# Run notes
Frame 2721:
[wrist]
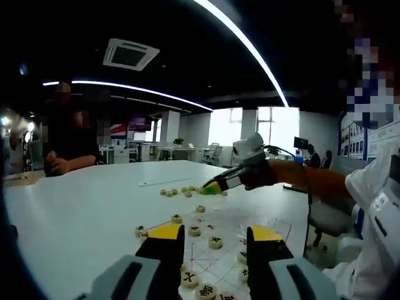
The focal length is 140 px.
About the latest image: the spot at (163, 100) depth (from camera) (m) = 5.4
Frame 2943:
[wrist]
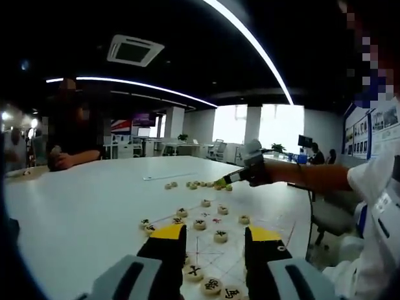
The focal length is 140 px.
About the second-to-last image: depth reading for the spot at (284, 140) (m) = 4.0
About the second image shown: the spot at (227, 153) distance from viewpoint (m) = 5.2
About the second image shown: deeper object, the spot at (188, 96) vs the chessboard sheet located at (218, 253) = spot at (188, 96)
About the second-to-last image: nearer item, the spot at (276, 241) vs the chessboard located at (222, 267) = spot at (276, 241)
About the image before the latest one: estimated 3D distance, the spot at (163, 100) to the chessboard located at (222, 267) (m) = 6.0
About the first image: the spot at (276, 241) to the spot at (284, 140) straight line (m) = 4.8
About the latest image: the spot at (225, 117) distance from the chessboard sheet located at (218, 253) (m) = 6.0
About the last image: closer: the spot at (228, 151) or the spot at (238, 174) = spot at (238, 174)
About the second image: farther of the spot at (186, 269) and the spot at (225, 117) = spot at (225, 117)
